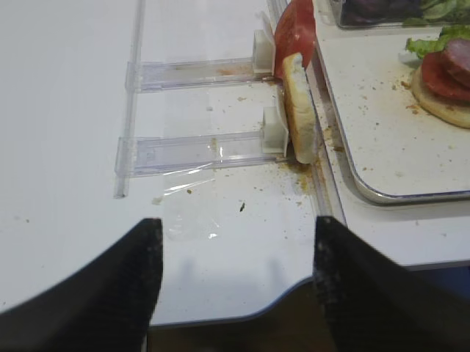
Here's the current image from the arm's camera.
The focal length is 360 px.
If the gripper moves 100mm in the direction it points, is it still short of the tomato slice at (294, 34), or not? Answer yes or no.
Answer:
yes
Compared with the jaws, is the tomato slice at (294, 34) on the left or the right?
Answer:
Right for the tomato slice at (294, 34).
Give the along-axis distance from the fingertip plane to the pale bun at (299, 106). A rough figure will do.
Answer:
19cm.
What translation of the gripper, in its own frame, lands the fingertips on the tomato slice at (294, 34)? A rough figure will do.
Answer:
You'd move 6cm to the right, 6cm up and 26cm forward.
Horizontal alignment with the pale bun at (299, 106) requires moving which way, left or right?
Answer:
Right, I think.
